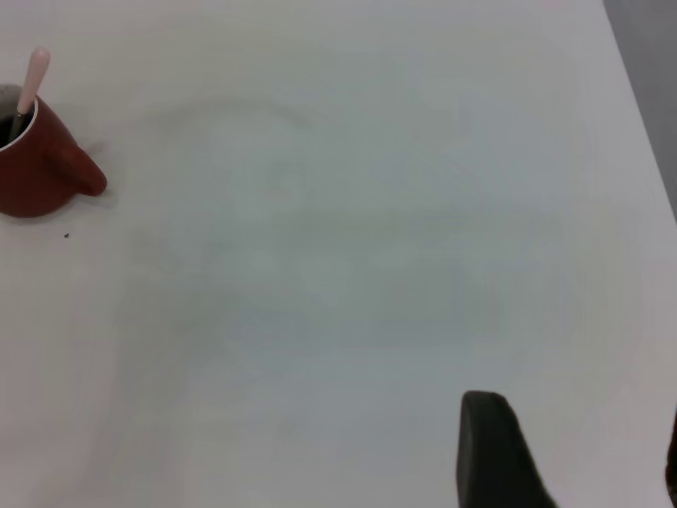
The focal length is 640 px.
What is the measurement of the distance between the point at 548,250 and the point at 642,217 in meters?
0.087

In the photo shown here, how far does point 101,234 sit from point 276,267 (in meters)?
0.154

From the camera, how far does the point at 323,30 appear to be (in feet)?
2.123

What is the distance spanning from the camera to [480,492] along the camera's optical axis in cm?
8.7

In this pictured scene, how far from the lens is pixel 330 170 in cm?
57.0

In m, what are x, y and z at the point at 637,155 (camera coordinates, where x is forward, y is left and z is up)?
(0.566, -0.265, 0.091)

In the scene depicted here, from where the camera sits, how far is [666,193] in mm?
565

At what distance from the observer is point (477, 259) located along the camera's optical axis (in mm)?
522

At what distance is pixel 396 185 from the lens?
0.559 m

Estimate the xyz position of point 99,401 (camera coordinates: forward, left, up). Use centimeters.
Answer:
(47.9, 17.2, -10.5)

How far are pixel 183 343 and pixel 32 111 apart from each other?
0.210 meters

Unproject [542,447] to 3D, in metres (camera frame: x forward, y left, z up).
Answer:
(0.451, -0.146, -0.131)

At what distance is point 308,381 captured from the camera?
18.89 inches

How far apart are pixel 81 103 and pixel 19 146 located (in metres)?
0.156

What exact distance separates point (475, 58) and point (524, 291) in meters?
0.247

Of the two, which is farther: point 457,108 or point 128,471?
point 457,108

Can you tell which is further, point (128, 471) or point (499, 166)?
point (499, 166)

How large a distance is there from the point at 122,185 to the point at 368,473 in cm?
32.4

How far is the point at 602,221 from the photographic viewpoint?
535 millimetres

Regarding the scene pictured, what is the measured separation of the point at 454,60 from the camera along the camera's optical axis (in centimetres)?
62.2

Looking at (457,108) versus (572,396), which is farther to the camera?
(457,108)
